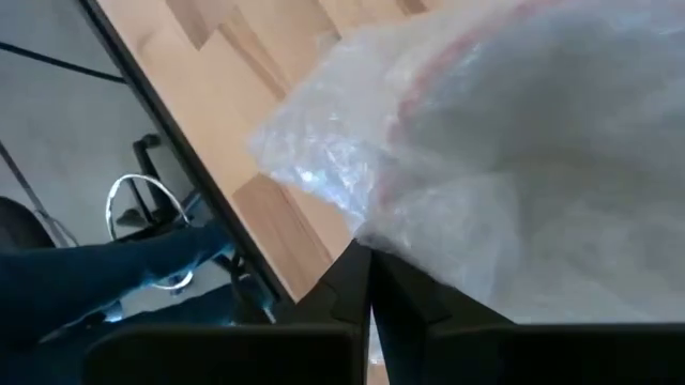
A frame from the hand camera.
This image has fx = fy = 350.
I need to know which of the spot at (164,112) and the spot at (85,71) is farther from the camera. The spot at (85,71)
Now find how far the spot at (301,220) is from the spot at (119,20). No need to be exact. 0.2 m
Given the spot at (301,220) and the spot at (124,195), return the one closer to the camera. The spot at (301,220)
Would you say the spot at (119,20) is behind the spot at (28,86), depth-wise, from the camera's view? No
